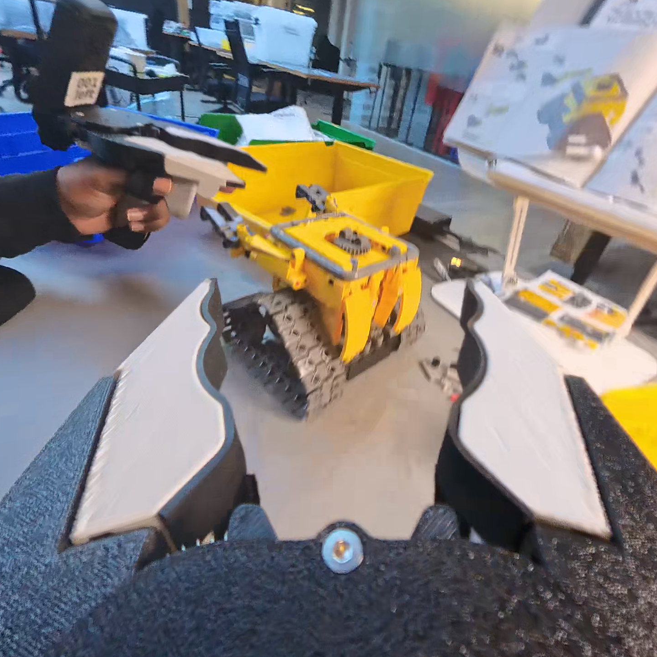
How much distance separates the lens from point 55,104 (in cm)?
31.2

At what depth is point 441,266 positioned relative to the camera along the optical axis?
513mm

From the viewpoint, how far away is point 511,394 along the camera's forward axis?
0.265 ft

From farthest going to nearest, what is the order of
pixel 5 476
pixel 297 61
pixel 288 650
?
pixel 297 61 → pixel 5 476 → pixel 288 650

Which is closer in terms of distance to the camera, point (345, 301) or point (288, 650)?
point (288, 650)

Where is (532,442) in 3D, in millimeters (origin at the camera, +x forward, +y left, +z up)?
(71, -40, -22)

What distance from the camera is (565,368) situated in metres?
0.368

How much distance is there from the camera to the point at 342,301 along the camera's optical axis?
25.0 centimetres

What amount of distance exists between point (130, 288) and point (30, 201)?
4.30 inches

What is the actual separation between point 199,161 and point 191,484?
0.310 meters

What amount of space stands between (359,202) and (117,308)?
11.68 inches

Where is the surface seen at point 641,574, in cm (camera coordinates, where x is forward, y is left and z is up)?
(5.2, -4.5, -3.5)

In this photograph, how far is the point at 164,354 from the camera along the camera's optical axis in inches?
3.76

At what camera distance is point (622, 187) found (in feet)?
0.931

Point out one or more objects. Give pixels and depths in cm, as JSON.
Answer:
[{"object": "sticker sheet", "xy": [558, 315], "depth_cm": 43.8}]

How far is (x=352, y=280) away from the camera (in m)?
0.245

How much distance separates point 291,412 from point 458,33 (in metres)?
5.349
